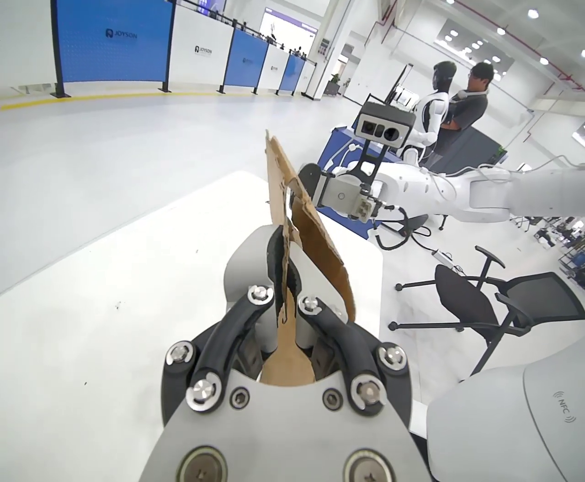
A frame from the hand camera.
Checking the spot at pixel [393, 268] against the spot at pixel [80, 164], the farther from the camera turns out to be the spot at pixel [393, 268].
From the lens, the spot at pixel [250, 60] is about 4.2 m away.
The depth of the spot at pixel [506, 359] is 1.8 m.
